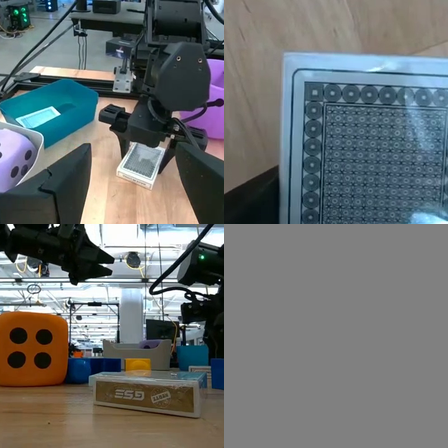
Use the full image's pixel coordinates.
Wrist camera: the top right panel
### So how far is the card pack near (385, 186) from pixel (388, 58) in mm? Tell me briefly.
That's roughly 39 millimetres.

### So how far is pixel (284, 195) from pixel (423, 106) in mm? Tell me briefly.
That's roughly 50 millimetres.

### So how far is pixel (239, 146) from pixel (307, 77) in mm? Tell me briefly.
That's roughly 40 millimetres.

